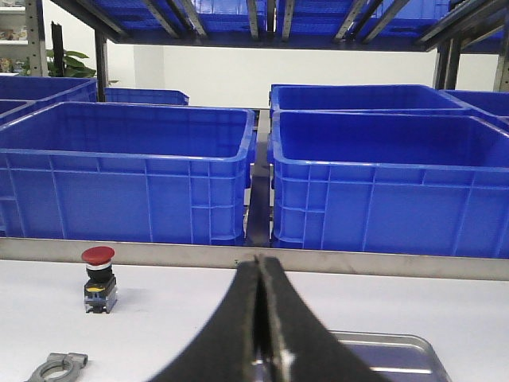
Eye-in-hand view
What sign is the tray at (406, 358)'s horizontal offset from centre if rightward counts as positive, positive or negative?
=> positive
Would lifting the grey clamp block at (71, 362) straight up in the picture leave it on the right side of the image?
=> no
